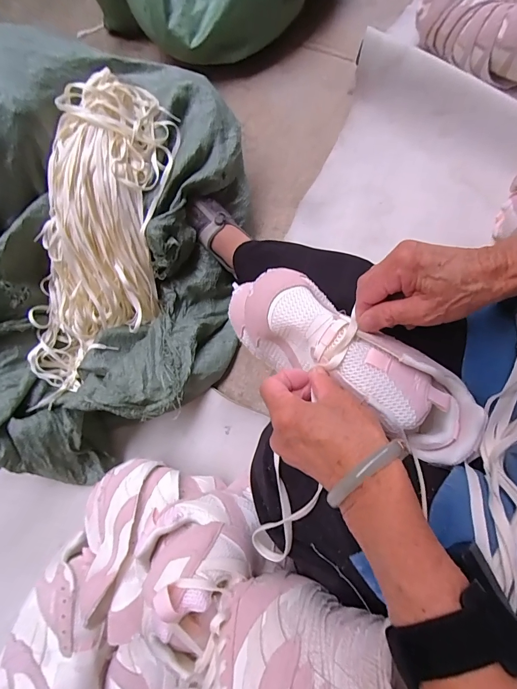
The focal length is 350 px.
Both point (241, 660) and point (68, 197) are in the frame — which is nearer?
point (241, 660)

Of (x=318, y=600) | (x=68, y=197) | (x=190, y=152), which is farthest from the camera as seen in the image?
(x=190, y=152)

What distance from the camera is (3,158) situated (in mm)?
539

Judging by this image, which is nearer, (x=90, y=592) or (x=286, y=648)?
(x=286, y=648)

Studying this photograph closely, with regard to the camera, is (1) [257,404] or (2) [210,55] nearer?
(1) [257,404]

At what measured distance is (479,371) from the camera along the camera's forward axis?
0.330 m

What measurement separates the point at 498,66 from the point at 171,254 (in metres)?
0.915

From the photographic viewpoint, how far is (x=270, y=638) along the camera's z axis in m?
0.303

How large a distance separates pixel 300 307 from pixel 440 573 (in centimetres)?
21.7

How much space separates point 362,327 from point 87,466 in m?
0.571

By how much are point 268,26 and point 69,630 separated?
1334 mm

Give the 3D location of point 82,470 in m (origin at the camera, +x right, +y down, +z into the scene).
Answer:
(-0.317, 0.227, 0.636)

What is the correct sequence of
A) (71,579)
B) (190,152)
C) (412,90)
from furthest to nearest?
(412,90)
(190,152)
(71,579)

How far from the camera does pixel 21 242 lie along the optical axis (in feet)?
1.952

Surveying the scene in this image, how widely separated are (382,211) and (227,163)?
1.232ft

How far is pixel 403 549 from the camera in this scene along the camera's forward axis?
0.194 m

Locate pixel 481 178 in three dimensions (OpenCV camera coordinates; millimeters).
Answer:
(507, -376, 801)

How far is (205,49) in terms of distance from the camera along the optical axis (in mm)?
888

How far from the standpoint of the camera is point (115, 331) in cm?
65.2

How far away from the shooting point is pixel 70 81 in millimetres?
579

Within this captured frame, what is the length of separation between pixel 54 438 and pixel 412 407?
571 millimetres

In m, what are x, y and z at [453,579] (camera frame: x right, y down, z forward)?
(0.102, 0.123, 0.185)

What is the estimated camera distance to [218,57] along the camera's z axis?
91.6cm
